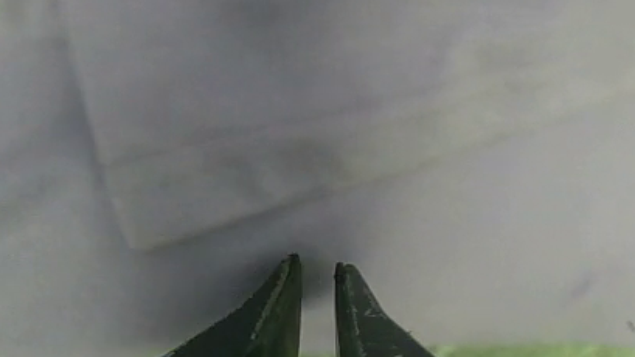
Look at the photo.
Side of the cloth at (562,20) with respect to the end effector: left or right?

right

Is the gripper going to be short of the cloth at (562,20) even after moving 14 centimetres in the direction it points?

no

